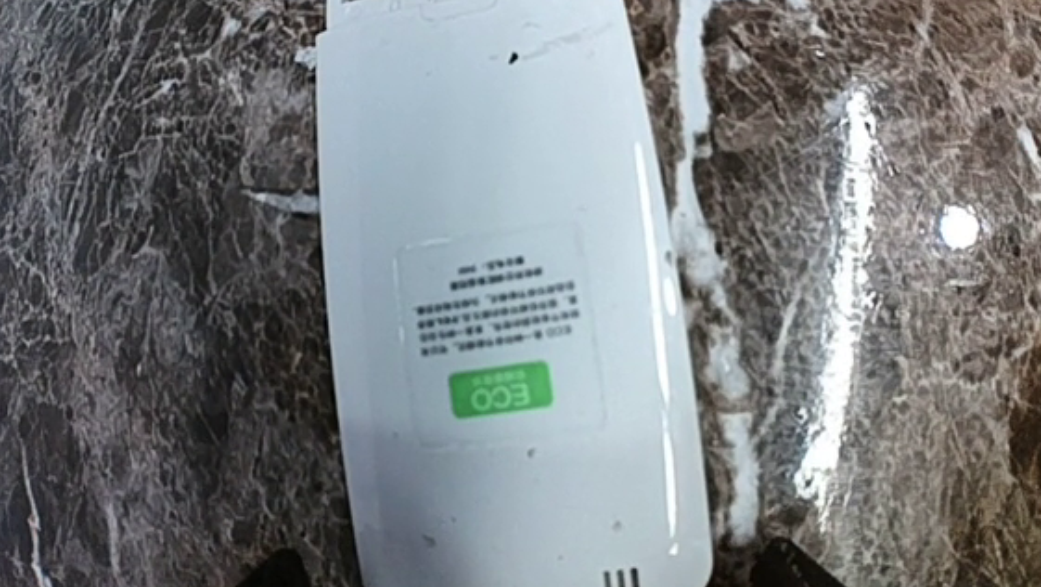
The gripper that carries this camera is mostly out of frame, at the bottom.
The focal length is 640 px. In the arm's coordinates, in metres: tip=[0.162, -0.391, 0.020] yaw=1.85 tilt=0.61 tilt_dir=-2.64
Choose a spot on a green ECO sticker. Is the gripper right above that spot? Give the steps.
Green ECO sticker: at (520, 387)
Where the gripper would land: (534, 583)
Gap right in the picture ~ 0.000 m
Gap up in the picture ~ 0.033 m
Picture right, in the arm's axes = (cos(yaw), sin(yaw)) = (cos(1.85), sin(1.85)) = (-0.276, 0.961)
Picture up, in the arm's axes = (-sin(yaw), cos(yaw)) = (-0.961, -0.276)
Move = gap right * picture right + gap up * picture up = 0.000 * (-0.276, 0.961) + 0.033 * (-0.961, -0.276) = (-0.032, -0.009) m
Goal = tip + move = (0.162, -0.391) + (-0.032, -0.009) = (0.130, -0.400) m
Length of the move = sqrt((-0.032)**2 + (-0.009)**2) = 0.033 m
Lined up (within 0.02 m)? 0.033 >= 0.02, so no
